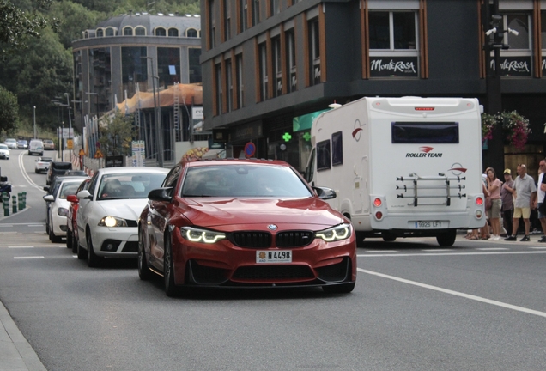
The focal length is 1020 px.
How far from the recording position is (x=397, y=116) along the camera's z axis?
1995 cm

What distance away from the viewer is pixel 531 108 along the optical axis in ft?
120

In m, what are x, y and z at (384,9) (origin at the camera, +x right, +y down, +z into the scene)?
(3.90, -6.16, 35.62)

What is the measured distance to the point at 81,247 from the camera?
1736 cm

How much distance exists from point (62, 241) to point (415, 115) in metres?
10.2

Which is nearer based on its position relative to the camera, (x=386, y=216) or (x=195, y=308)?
(x=195, y=308)

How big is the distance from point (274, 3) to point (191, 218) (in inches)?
1323

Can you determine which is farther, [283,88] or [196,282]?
[283,88]

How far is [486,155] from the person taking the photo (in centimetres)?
3475

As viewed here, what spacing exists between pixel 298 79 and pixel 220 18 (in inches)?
452

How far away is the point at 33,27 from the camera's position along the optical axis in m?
25.2

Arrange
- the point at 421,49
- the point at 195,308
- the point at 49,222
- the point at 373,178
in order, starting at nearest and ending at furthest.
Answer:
the point at 195,308
the point at 373,178
the point at 49,222
the point at 421,49

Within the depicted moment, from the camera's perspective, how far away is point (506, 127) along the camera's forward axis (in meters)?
30.8

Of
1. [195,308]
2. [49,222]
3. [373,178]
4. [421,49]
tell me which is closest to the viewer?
[195,308]

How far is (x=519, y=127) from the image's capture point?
3088 cm

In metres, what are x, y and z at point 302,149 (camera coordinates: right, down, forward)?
(1.21, -1.45, 41.34)

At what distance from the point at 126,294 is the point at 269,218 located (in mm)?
2082

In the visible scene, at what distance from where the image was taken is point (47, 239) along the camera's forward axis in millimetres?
27531

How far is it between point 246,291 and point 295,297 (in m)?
0.84

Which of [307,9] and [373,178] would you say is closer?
[373,178]

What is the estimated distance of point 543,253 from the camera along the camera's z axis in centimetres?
1823

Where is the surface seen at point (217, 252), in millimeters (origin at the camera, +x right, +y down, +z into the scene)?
(-561, 683, 10289)

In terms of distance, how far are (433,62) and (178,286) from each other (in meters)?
26.5
